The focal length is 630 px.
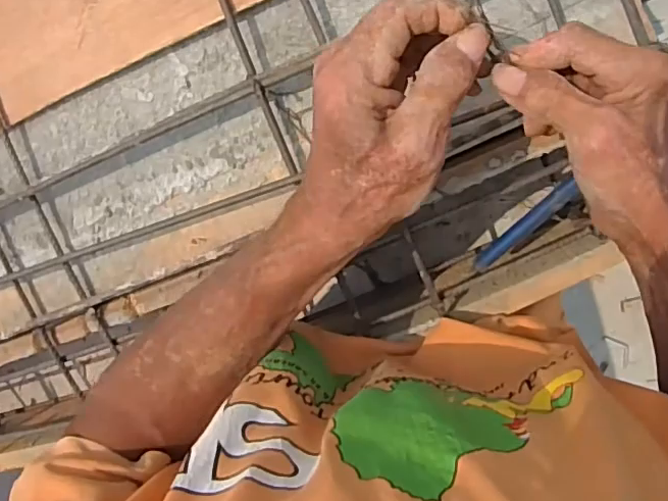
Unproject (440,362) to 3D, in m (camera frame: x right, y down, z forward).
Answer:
(0.064, 0.070, 0.379)

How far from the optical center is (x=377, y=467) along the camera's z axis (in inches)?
9.65

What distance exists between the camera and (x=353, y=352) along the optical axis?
1.333ft

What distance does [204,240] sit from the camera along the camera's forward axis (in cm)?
41.2

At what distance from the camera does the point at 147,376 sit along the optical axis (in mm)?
326

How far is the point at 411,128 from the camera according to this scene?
0.841 feet

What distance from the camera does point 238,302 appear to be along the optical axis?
31.4cm

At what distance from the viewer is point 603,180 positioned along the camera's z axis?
0.831ft

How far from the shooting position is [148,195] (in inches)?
16.04

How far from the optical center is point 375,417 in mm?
285

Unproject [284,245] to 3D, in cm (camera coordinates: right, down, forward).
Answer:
(-2.4, -0.2, 30.0)

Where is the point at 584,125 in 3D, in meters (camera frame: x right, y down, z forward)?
(0.108, -0.051, 0.250)
